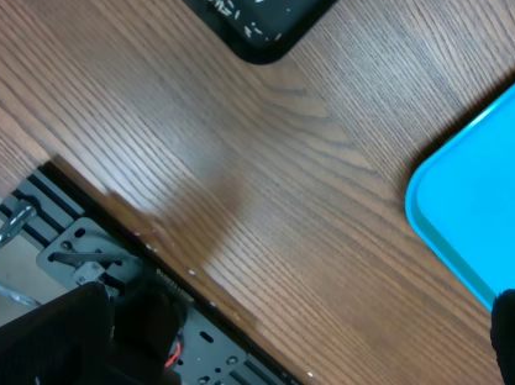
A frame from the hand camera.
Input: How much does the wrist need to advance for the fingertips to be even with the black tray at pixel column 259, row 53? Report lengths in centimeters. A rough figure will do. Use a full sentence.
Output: The forward offset of the black tray at pixel column 259, row 53 from the gripper's fingertips along the gripper's pointing direction is 25 centimeters.
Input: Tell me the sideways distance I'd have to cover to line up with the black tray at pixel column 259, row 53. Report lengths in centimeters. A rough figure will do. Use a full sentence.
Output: Compared with the fingertips, the black tray at pixel column 259, row 53 sits off to the side by 4 centimeters left.
